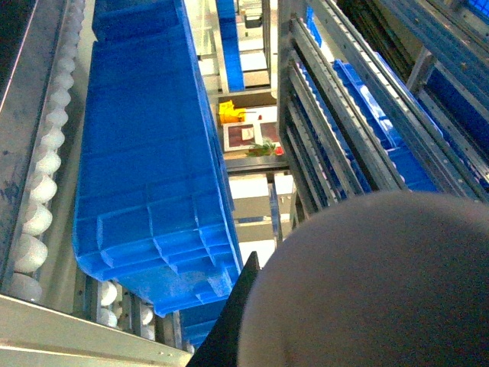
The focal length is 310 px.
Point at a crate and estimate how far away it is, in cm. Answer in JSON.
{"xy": [153, 227], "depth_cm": 31.5}
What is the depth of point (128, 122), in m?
0.394
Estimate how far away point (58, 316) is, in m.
0.247
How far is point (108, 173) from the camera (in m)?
0.348
